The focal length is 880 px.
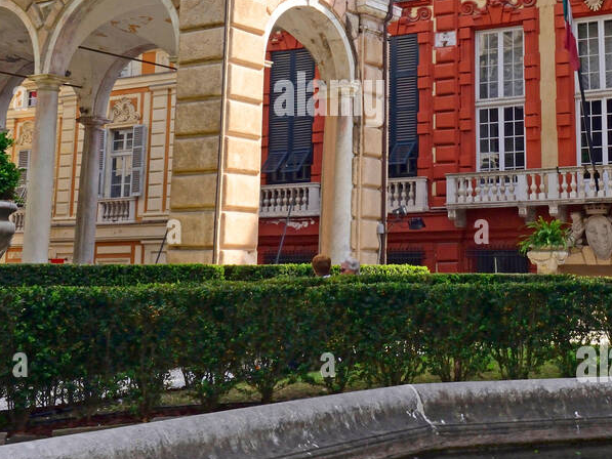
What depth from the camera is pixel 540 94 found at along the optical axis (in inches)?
904

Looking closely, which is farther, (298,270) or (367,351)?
(298,270)

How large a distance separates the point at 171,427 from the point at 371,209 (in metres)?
11.8

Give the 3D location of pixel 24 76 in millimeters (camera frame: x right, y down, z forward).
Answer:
(-6957, -3796, 21618)

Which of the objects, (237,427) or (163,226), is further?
(163,226)

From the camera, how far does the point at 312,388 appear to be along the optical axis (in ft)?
30.3

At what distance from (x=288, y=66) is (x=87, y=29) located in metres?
11.4

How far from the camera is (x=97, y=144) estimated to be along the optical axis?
19709 mm

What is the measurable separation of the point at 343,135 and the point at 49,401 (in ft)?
32.4

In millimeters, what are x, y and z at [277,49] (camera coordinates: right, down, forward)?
(-899, -5627, 27095)

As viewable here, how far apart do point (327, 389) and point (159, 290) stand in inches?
82.5

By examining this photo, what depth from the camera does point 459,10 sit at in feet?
79.7

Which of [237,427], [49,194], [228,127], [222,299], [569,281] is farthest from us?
[49,194]

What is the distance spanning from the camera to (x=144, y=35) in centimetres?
1897

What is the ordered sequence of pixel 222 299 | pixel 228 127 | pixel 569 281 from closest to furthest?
1. pixel 222 299
2. pixel 569 281
3. pixel 228 127

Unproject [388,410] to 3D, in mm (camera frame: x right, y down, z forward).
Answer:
(629, 1369, 6850)

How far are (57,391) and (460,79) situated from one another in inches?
728

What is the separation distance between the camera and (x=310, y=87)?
1058 inches

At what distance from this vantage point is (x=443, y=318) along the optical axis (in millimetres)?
9050

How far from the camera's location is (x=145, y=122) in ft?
95.1

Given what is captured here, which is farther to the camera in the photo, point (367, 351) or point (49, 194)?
point (49, 194)

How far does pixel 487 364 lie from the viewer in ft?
31.0

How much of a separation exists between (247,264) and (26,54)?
10.1 m
